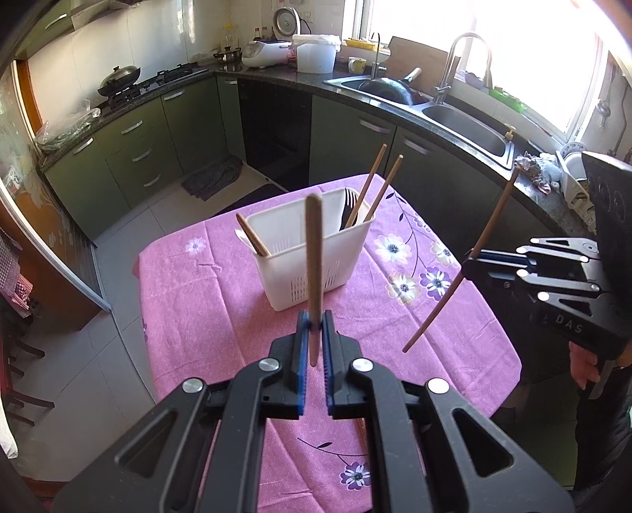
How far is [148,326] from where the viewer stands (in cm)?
32.9

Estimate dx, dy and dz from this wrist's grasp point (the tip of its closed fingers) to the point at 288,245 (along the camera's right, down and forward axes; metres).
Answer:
(-0.032, -0.052, 0.183)

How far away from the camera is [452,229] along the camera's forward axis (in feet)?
2.550

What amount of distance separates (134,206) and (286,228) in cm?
166.6

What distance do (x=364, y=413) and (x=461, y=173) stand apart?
30.83 inches

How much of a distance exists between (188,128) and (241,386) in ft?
5.750

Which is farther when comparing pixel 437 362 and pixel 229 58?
pixel 229 58

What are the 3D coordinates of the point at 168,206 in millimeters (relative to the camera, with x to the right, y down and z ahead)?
(-1031, -377, 1487)

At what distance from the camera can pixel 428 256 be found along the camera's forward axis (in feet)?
1.441

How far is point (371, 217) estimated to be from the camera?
0.896 ft

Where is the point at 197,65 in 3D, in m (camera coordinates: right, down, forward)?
(-0.917, -1.530, 1.294)

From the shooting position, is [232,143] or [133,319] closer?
[133,319]

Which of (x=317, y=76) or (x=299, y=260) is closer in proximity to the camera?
(x=299, y=260)

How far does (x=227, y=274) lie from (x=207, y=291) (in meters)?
0.045

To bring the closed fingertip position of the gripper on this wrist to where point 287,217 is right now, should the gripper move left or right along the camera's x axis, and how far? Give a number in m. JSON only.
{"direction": "left", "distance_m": 0.031}

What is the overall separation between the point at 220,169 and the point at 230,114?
0.464 meters

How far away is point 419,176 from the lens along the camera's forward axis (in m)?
0.759

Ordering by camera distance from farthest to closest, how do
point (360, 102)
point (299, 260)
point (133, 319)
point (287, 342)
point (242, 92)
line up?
point (242, 92) → point (133, 319) → point (360, 102) → point (299, 260) → point (287, 342)

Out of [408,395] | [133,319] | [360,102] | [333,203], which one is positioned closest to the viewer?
[408,395]

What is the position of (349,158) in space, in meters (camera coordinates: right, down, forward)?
(0.152, -0.422, 0.954)

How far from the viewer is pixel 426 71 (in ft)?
2.697

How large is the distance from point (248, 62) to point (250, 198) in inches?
34.95

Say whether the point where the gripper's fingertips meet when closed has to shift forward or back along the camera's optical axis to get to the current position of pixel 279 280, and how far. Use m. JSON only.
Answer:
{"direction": "forward", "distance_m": 0.150}

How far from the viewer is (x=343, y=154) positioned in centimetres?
96.5

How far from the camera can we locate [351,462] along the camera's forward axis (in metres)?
0.240

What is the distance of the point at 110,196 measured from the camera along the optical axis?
1.143m

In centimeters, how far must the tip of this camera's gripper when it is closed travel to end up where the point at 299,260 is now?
13.7
